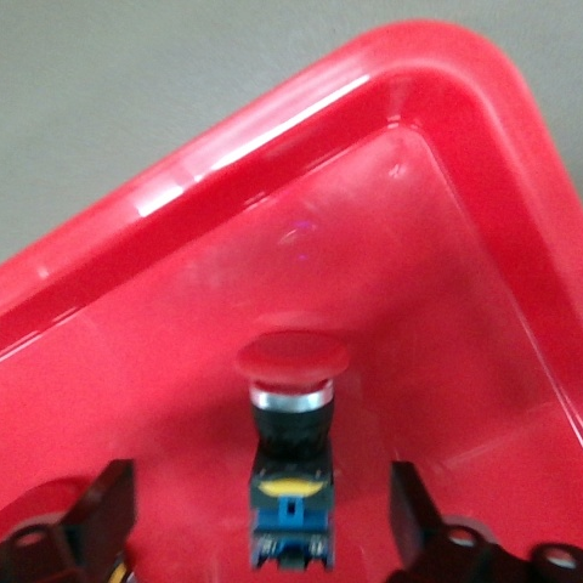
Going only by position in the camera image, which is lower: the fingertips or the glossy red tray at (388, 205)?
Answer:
the fingertips
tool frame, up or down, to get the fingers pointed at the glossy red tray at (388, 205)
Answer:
up
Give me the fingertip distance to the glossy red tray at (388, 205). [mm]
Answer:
105 mm
